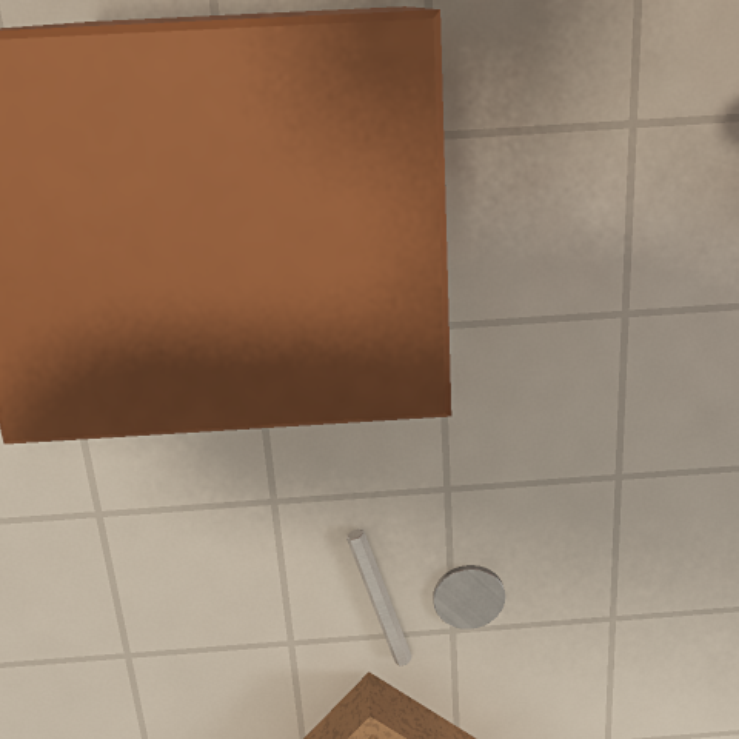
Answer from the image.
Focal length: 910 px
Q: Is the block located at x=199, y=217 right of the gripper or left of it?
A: left
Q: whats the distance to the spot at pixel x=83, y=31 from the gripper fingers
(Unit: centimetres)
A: 7.1
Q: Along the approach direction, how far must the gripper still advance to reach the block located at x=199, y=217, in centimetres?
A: 1.4
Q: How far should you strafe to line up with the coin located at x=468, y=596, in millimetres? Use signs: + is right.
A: +24
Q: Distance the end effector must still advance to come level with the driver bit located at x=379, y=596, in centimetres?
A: 9.4
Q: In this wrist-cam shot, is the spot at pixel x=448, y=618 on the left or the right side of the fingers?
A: right
